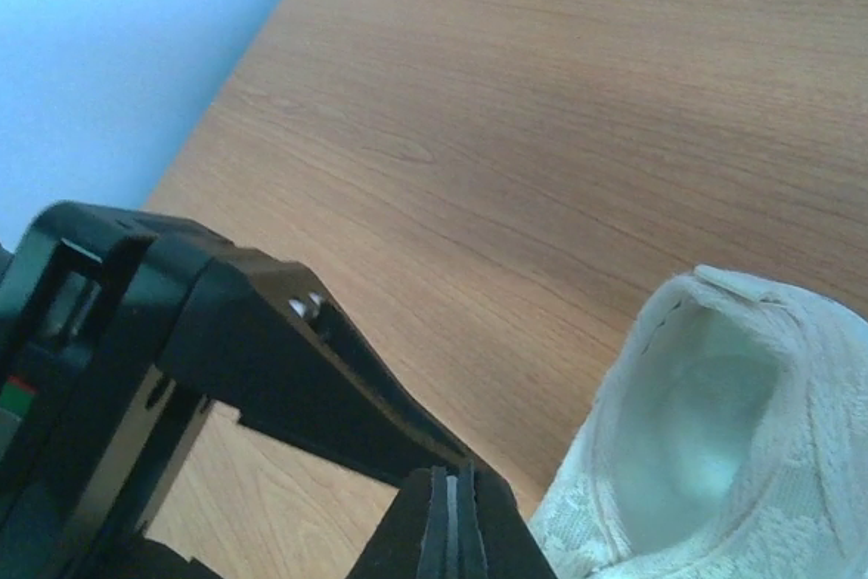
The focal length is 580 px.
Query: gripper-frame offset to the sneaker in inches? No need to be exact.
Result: 2 inches right, 1 inch down and 1 inch forward in the gripper frame.
